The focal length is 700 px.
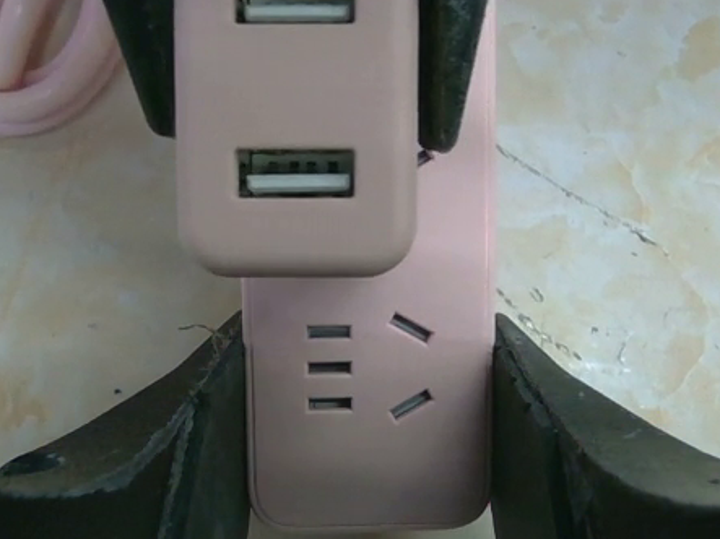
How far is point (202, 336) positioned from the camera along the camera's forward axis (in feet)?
0.54

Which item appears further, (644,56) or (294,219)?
(644,56)

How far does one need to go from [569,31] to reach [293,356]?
14.4 cm

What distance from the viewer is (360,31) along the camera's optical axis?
2.86 inches

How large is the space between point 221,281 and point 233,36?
0.335 ft

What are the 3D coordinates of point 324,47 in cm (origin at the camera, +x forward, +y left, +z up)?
(7.3, 0.4, 2.3)

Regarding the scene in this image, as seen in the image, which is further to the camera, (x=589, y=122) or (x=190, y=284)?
(x=589, y=122)

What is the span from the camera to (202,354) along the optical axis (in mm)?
121

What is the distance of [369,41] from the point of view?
0.238 ft

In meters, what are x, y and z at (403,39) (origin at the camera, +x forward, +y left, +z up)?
(0.073, -0.005, 0.024)

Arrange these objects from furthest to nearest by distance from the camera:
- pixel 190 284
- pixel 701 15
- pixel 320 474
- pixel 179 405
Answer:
pixel 701 15 > pixel 190 284 > pixel 320 474 > pixel 179 405

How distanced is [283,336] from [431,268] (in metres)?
0.03

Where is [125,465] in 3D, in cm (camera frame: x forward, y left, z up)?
(7.5, 2.5, -2.1)

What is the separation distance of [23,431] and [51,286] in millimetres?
33

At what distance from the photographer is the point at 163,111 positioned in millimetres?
85

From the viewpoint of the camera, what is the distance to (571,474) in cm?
8.0

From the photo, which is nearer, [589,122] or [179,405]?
[179,405]

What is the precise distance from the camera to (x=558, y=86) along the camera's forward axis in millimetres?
200

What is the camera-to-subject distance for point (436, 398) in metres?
0.12

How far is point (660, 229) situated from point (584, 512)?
0.13 m

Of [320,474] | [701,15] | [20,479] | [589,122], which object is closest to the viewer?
[20,479]

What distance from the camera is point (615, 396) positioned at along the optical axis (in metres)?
0.17

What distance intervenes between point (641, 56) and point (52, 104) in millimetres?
169
